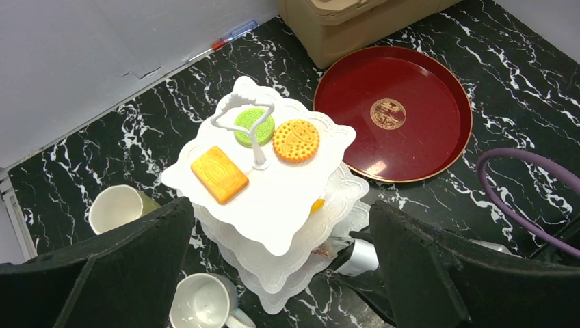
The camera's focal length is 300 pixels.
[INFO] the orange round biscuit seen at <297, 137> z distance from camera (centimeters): 29.9
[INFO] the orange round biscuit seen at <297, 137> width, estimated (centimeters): 4.6
